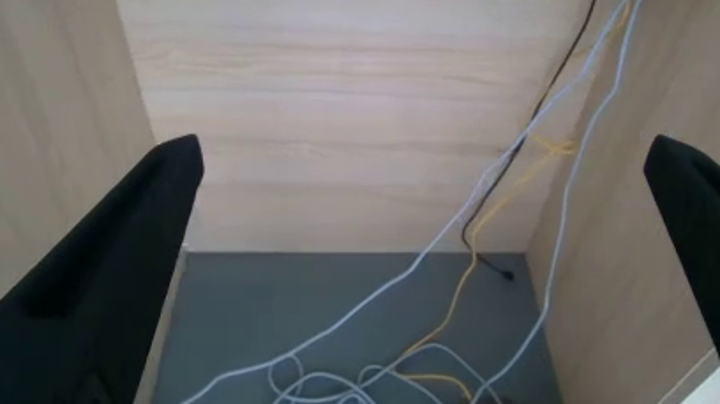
Input: Estimate depth: the spot at pixel (625,318). Answer in cm. Reply in plain English.
Output: About 87.8 cm.
Input: What distance is the spot at pixel (533,83) from the camera at? Answer in cm. Reply in plain English.
Output: It's 95.2 cm away.
Input: Let me know the depth of the spot at pixel (233,284). Answer in cm. Reply in plain English.
Output: Estimated at 122.5 cm.
